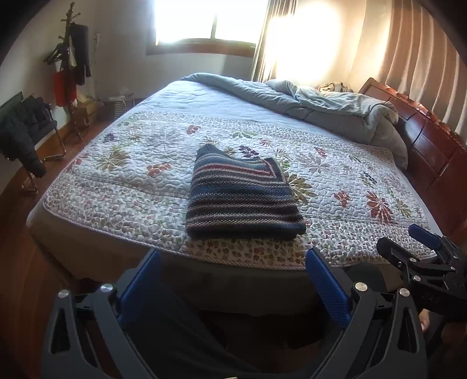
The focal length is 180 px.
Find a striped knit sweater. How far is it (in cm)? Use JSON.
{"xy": [239, 198], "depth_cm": 38.5}
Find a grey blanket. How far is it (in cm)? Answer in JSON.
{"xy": [349, 115], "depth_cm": 91.0}
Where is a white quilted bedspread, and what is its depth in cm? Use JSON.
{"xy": [127, 186], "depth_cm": 43.4}
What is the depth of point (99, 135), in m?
0.62
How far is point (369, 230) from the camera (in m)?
0.46
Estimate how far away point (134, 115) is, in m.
0.80
